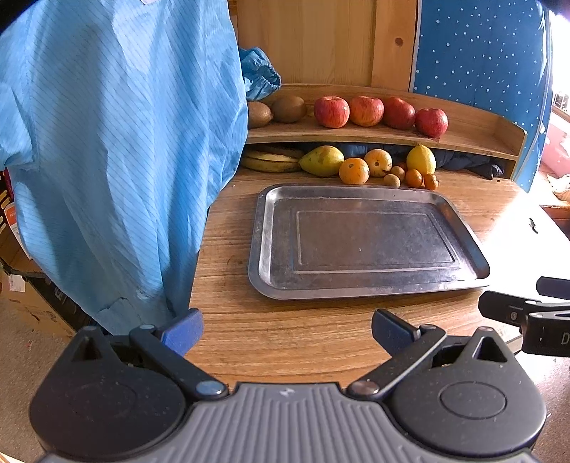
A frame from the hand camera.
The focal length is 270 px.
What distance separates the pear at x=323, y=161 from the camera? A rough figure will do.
~43 cm.
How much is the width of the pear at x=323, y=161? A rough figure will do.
~6 cm.
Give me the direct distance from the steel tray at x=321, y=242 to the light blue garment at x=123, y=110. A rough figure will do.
~29 cm.
